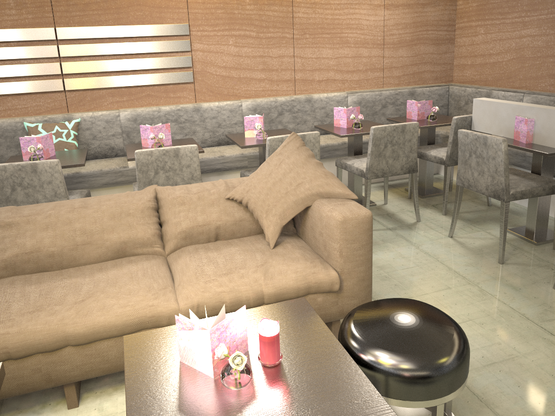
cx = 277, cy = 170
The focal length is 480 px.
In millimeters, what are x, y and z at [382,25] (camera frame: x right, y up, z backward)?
(1048, 1443, -4763)

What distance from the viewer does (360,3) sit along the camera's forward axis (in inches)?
182

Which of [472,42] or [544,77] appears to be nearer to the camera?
[544,77]

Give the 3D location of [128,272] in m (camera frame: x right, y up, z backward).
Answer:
(-0.65, -0.45, -2.09)

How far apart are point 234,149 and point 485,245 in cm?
212

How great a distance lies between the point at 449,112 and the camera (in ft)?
16.5

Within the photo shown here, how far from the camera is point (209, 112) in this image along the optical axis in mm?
4229

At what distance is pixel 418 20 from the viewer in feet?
16.0

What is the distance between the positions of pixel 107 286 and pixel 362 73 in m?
3.54

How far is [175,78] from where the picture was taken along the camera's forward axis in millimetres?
4226

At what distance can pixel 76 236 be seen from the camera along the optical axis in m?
2.14

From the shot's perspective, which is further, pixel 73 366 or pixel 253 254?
pixel 253 254

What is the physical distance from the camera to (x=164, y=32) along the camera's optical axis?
410 cm

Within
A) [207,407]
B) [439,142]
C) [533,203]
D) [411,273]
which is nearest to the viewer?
[207,407]

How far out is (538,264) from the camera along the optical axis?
2.86 m

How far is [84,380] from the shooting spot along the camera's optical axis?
6.63 ft

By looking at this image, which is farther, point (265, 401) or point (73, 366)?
point (73, 366)

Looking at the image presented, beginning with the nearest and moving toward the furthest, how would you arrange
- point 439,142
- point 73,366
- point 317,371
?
1. point 317,371
2. point 73,366
3. point 439,142

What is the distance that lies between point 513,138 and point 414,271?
1.17 meters

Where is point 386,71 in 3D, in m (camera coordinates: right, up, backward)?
(1.11, 1.01, -4.89)

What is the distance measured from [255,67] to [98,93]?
140 cm

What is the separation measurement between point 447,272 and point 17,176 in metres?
2.51

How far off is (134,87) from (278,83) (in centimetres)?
132
